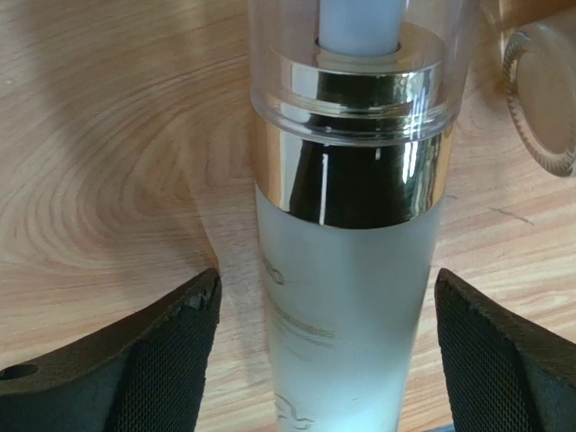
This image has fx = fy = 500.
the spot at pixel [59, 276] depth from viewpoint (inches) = 5.7
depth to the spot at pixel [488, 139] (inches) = 5.4
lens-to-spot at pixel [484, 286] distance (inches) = 6.9
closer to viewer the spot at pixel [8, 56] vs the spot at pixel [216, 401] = spot at pixel [8, 56]
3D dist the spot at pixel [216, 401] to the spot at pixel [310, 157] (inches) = 5.1
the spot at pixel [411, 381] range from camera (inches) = 8.1
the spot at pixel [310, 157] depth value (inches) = 3.9
